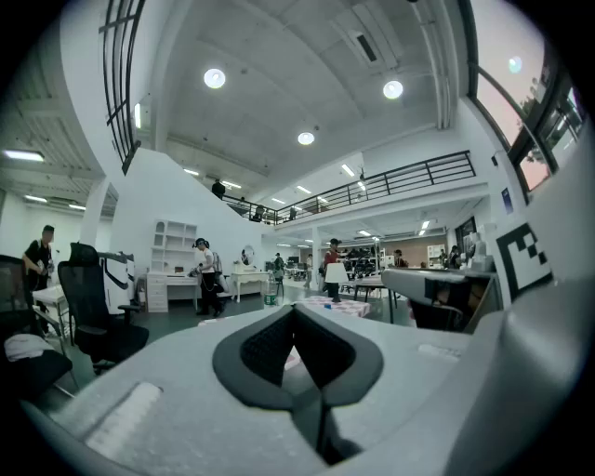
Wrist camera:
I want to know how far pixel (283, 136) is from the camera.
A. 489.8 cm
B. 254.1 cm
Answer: A
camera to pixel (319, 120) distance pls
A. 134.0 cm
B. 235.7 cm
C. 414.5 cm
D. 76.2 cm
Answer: C
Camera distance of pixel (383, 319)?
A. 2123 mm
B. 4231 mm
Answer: A
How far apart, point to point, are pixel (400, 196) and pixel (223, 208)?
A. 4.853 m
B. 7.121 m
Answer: A
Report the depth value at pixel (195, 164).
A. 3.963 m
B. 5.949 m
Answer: B
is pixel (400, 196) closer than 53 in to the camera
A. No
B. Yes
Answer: A
